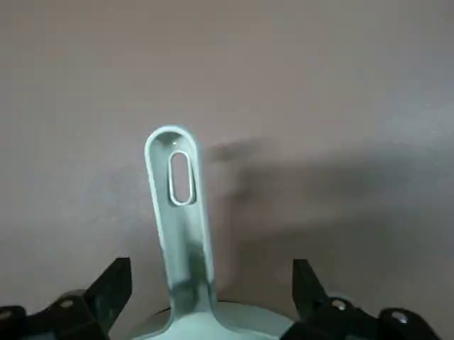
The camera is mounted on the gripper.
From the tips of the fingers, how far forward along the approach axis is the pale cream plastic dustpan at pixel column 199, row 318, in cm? 1.3 cm
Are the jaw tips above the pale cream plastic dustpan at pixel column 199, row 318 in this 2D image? yes
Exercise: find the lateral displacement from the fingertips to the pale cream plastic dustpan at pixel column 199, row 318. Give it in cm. left by 1.0 cm
